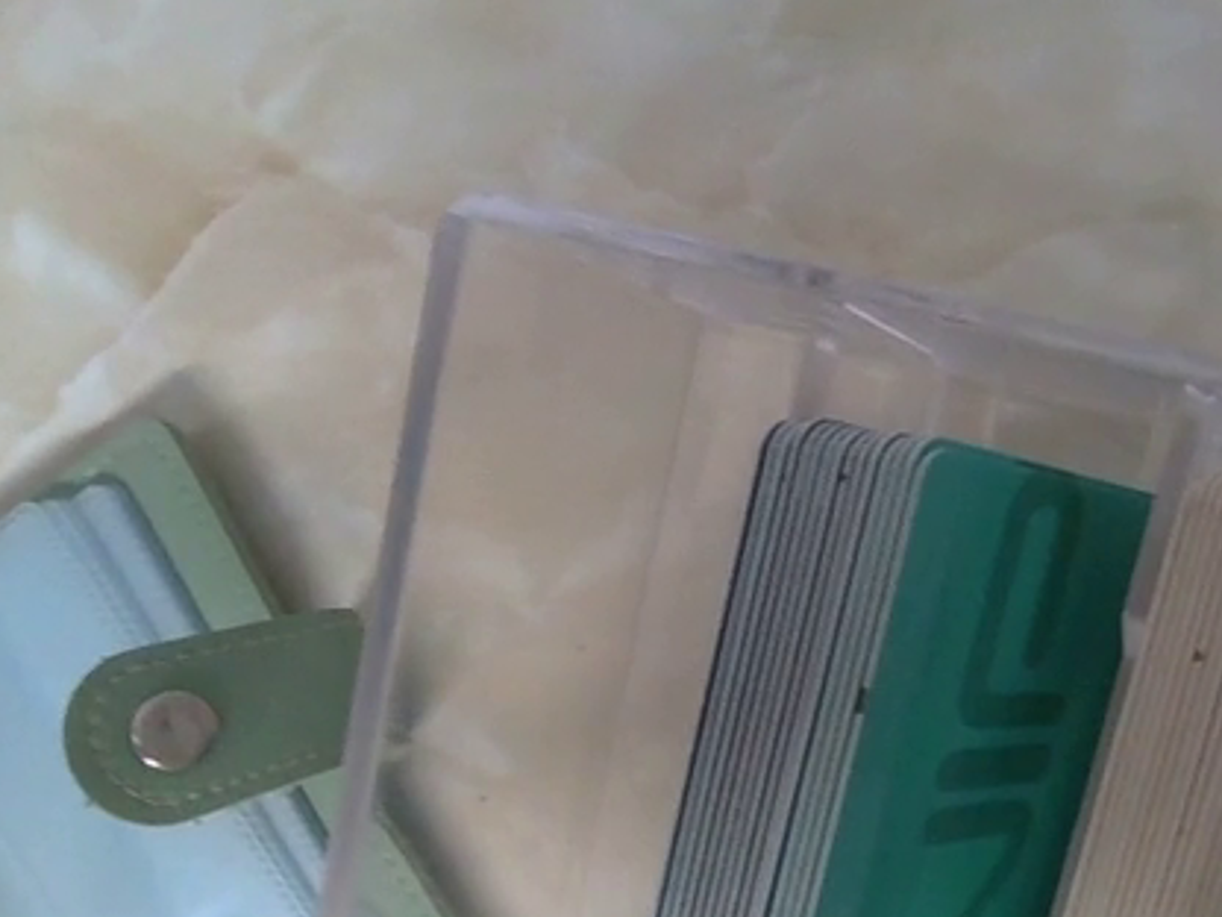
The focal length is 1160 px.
Seen through the back of a slide of this image, which side holds the tab clasp, left or right? right
A curtain drawn sideways across the camera's view hides the tab clasp sooner than the credit cards seen at 964,762. Was it drawn from the left or right? left
If you were aiming the camera, would you swing it right or left to put the credit cards seen at 964,762 dead centre? right
